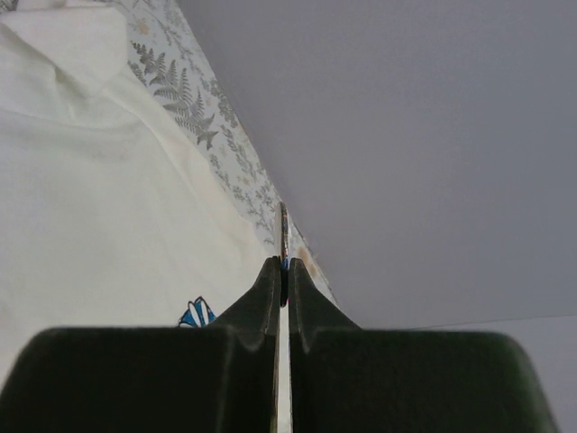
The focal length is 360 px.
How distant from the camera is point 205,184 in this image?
17.63 inches

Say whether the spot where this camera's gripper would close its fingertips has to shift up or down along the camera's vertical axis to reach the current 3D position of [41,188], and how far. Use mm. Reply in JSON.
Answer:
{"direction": "up", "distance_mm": 45}

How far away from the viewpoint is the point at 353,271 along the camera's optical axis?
733mm

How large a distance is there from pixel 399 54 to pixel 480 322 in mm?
545

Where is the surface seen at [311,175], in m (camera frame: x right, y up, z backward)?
(0.041, 0.081, -0.637)

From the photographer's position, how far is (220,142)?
1.723ft

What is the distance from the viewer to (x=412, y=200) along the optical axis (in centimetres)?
61.4

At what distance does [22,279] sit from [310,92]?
1.479ft

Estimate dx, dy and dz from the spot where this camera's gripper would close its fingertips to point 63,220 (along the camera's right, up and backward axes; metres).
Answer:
(-0.187, 0.019, -0.144)

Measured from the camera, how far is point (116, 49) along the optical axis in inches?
13.80

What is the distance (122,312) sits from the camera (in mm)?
318

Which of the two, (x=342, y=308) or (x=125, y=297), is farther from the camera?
(x=342, y=308)

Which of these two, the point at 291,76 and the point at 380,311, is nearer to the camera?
the point at 291,76

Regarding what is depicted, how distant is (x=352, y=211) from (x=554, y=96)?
1.111 feet

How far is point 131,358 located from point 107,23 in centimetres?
39.9

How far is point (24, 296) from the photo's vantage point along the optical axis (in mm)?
255

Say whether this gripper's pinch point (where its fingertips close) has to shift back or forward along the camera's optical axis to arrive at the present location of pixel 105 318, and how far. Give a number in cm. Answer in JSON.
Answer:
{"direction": "forward", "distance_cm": 15.4}

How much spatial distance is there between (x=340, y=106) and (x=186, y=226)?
1.018 feet

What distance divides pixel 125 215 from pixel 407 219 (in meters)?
0.474

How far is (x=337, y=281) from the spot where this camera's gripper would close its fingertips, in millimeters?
631

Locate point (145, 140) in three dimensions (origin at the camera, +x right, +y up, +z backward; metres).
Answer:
(-0.156, 0.087, -0.383)

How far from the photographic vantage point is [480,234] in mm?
616

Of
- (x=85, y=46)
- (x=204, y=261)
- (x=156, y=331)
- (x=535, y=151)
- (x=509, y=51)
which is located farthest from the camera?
(x=535, y=151)

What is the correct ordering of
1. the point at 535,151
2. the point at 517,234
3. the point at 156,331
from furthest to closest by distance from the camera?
the point at 517,234 → the point at 535,151 → the point at 156,331

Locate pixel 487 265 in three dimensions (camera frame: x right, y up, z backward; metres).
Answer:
(0.365, -0.083, -0.646)

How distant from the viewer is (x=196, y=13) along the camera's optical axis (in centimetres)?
53.9
